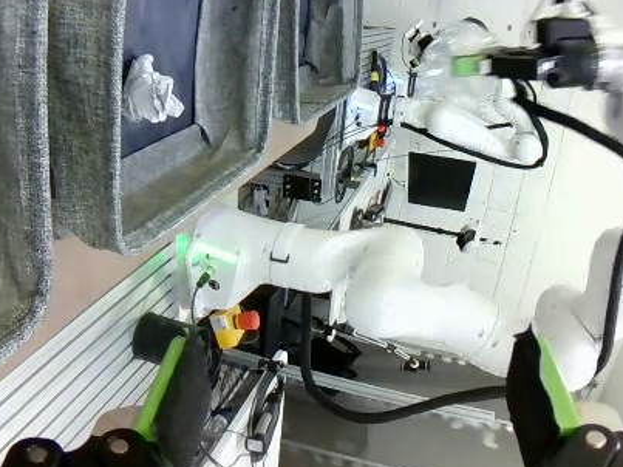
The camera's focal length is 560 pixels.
Query: Distance from the surface at [28, 283] to the surface at [203, 147]? (Unit: centimetres) Roughly is fine.
Result: 34 cm
Query: Tell me: the surface at [549, 64] or the surface at [442, 259], which is nearer the camera?
Result: the surface at [549, 64]
Query: Which has more distance from the camera: the surface at [203, 147] or the surface at [0, 293]?
Result: the surface at [203, 147]
Query: Please report the distance between the lens and the surface at [28, 283]. (Unit: centimetres) Roughly is fine.
Result: 29 cm
Query: How far from the camera would you say the surface at [439, 160] is? (Unit: centimetres) Roughly is fine.
Result: 290 cm
Query: Quick one: depth of the surface at [218, 19]? (Unit: centimetres) Roughly is fine.
Result: 55 cm
Query: how far is it the surface at [218, 19] to the surface at [549, 64]
(Unit: centimetres) Roughly is fine.
Result: 37 cm
